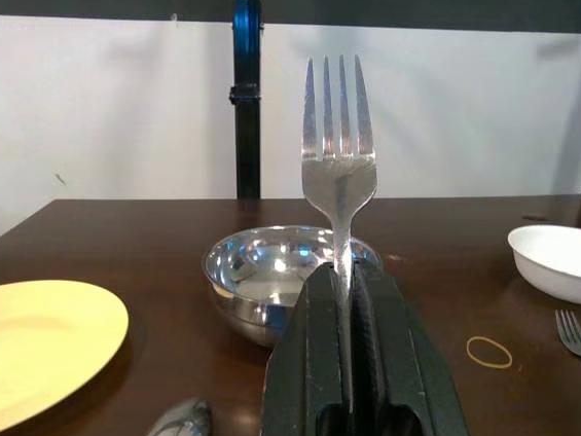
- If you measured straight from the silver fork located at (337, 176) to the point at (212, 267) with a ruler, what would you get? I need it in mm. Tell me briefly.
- Going straight from the silver fork located at (337, 176) to the point at (212, 267) covers 278 mm.
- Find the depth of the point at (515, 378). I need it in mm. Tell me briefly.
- The estimated depth of the point at (515, 378) from the camera is 328 mm.
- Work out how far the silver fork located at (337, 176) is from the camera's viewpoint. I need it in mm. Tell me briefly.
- The z-distance from the camera to the silver fork located at (337, 176) is 121 mm.
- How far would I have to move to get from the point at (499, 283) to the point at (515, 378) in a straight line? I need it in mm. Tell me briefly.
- The distance separating the point at (499, 283) and the point at (515, 378) is roughly 163 mm.
